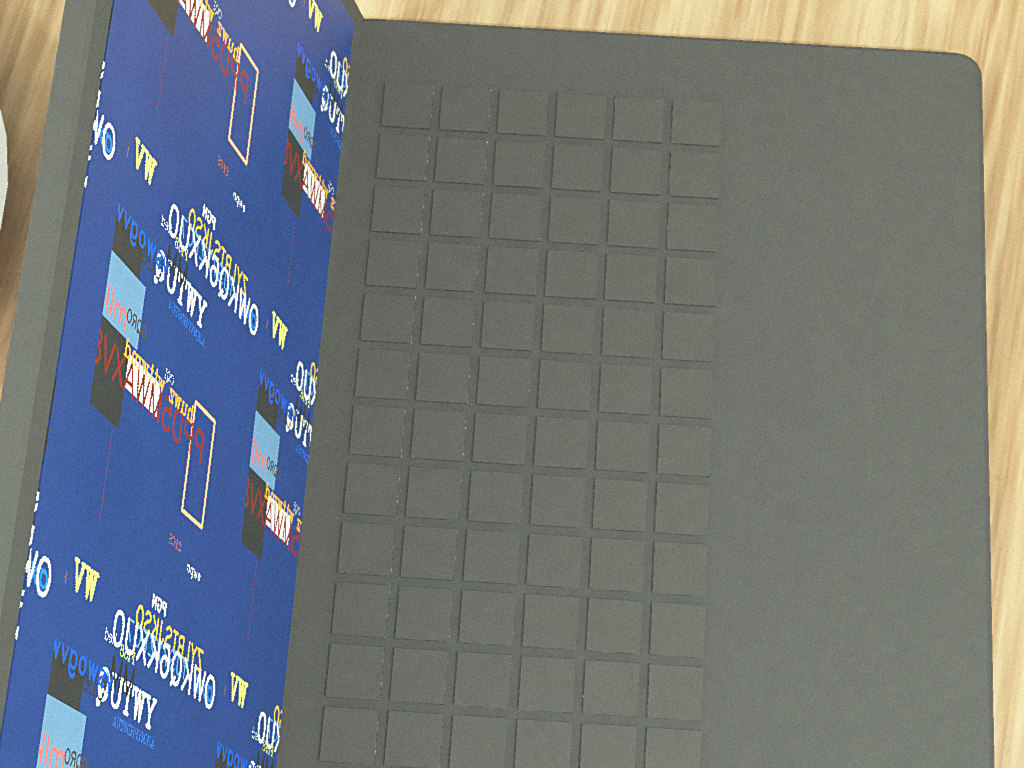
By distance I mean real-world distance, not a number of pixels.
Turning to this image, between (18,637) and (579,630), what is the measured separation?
223 mm

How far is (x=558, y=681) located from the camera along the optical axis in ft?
2.059

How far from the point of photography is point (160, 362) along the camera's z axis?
0.530m

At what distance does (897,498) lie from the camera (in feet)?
2.131

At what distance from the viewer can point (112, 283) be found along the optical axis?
50.2 cm

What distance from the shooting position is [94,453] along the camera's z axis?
0.490m

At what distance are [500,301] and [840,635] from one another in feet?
0.488

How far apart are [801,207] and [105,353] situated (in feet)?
0.889

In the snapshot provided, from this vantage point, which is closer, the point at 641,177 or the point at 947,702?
the point at 947,702

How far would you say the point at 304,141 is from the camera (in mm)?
646

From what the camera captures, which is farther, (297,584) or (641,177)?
(641,177)

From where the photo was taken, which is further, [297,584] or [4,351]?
[4,351]

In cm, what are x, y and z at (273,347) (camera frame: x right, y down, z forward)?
(-6.9, -1.1, 61.4)

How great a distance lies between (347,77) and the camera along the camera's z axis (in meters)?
0.691

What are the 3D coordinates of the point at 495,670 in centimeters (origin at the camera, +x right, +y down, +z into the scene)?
(-0.5, 8.5, 62.9)

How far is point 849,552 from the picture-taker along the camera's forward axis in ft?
2.111

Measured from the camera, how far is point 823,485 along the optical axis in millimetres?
651

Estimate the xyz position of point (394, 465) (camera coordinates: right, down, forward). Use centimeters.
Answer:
(-3.6, 2.5, 65.3)

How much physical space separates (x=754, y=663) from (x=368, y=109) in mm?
221

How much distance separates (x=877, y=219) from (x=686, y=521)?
0.121 metres

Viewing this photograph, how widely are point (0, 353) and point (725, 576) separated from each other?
0.241 meters
